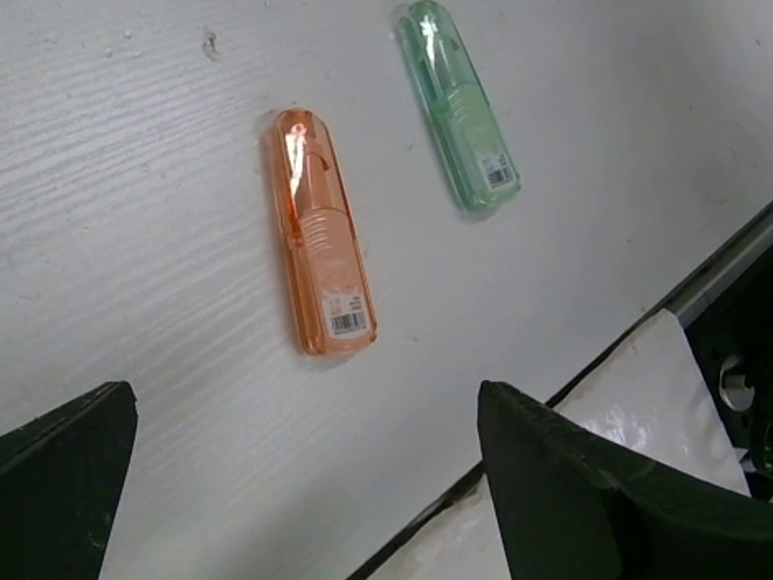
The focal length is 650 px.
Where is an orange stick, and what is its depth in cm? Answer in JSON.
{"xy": [322, 235], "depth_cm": 21.6}
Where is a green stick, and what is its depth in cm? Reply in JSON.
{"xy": [458, 104], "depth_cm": 25.0}
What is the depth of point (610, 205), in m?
0.305
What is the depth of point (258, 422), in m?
0.212
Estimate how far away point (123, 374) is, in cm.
19.3
